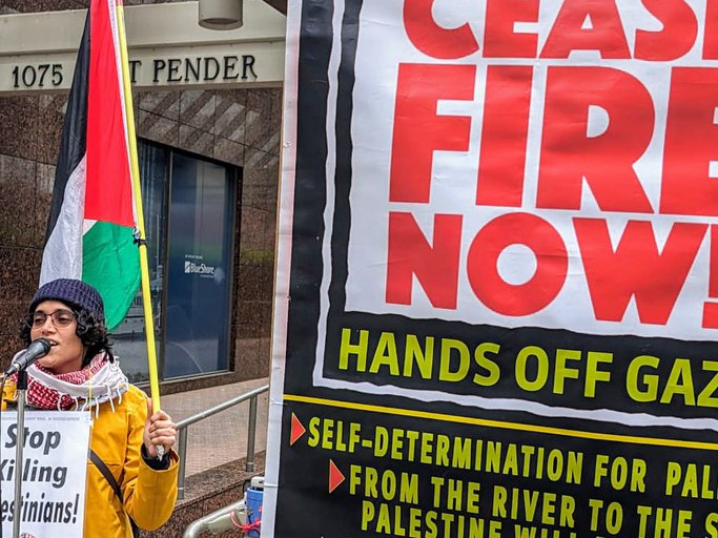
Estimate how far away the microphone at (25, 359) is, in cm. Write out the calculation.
Edge pixels: (5, 373), (48, 340)
Real span parallel to the image plane ≈ 14.5 cm
Span in the image = √((48 - 5)² + (373 - 340)²) = 54 px
Focal length ≈ 940 px
Depth = focal length · real span / span in the image = 940 · 14.5 / 54 = 252.4 cm
